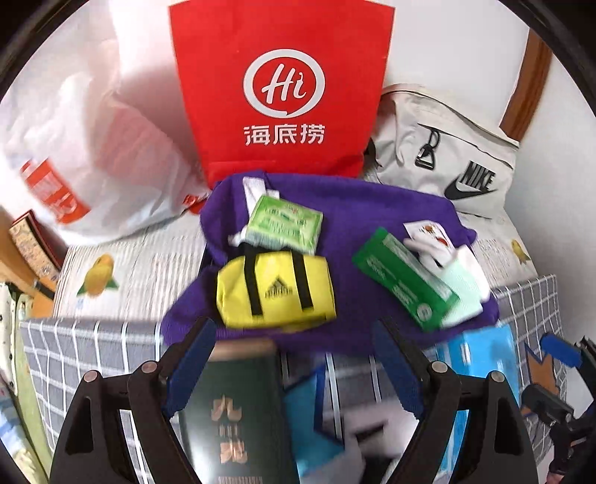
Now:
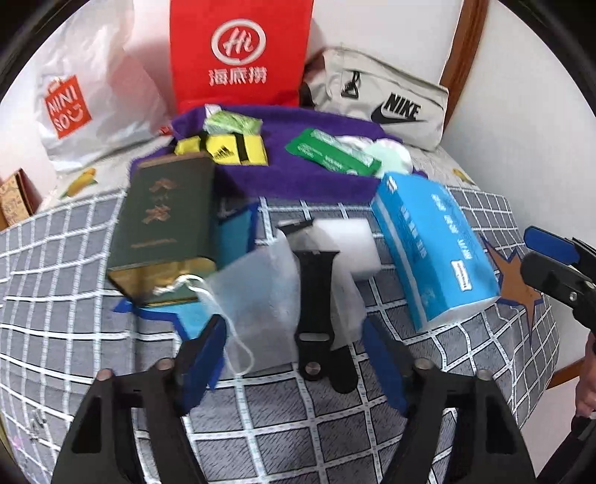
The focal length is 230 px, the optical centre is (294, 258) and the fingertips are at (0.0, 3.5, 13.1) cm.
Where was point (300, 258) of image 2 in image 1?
[368, 462]
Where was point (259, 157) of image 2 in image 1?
[324, 299]
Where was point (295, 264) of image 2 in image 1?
[362, 465]
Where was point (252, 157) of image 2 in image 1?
[316, 300]
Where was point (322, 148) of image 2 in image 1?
[396, 268]
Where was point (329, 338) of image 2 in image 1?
out of view
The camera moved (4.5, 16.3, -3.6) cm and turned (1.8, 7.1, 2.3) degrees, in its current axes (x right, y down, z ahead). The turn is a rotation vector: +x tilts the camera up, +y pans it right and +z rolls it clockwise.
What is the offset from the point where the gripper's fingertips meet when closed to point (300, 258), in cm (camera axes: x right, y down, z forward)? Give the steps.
Match in image 1: (368, 462)
Lens distortion: too large to triangulate
Estimated depth ≈ 15.9 cm
Right of the camera = (x − centre x) × depth ÷ focal length = (300 − 294) × 15.9 ÷ 230 = 0.4 cm
Down from the camera = (y − centre y) × depth ÷ focal length = (258 − 258) × 15.9 ÷ 230 = 0.0 cm
Offset = (right, down, depth) − fingertips = (0.4, 0.0, 15.9) − (0.0, 3.5, 13.1) = (0.4, -3.5, 2.8) cm
Between the fingers? no
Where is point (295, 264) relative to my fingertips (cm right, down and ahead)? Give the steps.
Match in image 1: (362, 465)
Lens distortion: too large to triangulate
Estimated depth ≈ 15.8 cm
Right of the camera = (x − centre x) × depth ÷ focal length = (295 − 294) × 15.8 ÷ 230 = 0.1 cm
Down from the camera = (y − centre y) × depth ÷ focal length = (264 − 258) × 15.8 ÷ 230 = 0.4 cm
Offset = (right, down, depth) − fingertips = (0.1, 0.4, 15.8) − (0.0, 3.5, 13.1) = (0.1, -3.1, 2.7) cm
Between the fingers? no
